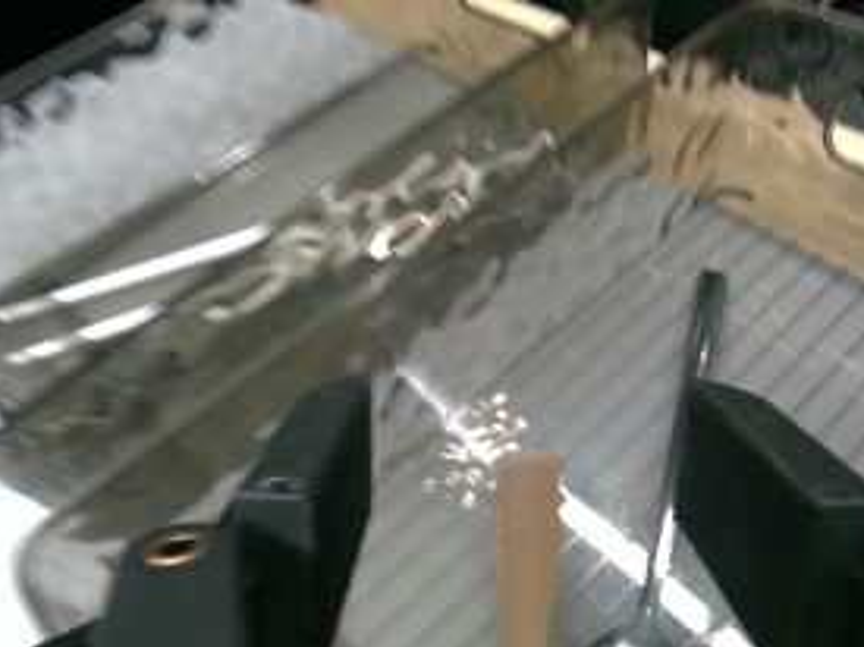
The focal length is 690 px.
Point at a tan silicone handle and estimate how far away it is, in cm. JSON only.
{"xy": [535, 519], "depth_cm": 19.2}
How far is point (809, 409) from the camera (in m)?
0.212
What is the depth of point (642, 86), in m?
0.202
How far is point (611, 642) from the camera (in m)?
0.179
